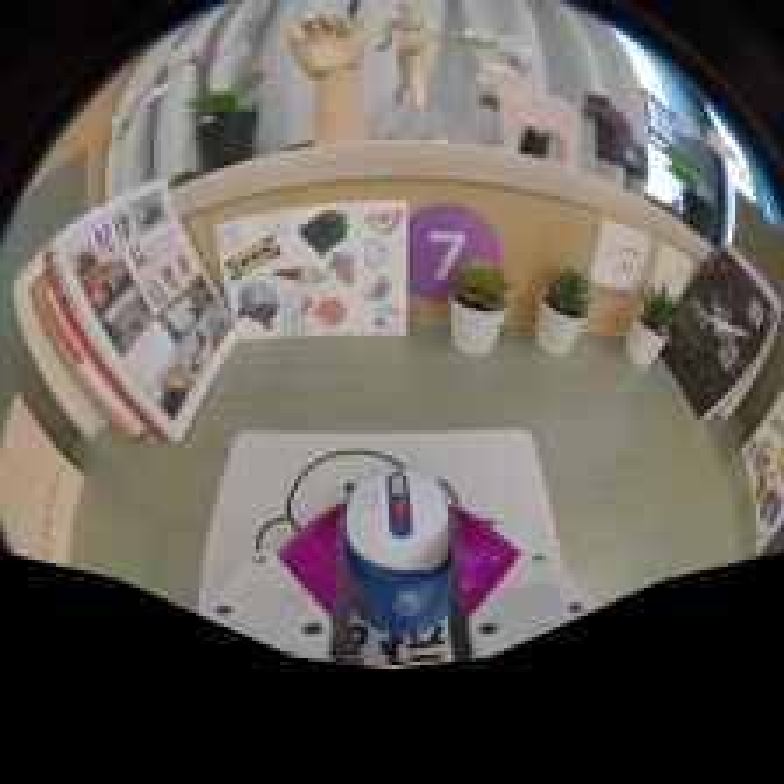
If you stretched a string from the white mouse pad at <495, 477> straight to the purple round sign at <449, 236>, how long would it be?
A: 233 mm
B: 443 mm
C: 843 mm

A

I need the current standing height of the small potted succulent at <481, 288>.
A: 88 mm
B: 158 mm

A

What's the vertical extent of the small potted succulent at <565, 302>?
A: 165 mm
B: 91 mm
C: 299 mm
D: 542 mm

B

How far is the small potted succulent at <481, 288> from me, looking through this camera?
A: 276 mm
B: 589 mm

A

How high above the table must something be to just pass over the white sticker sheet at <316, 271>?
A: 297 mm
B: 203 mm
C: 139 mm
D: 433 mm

C

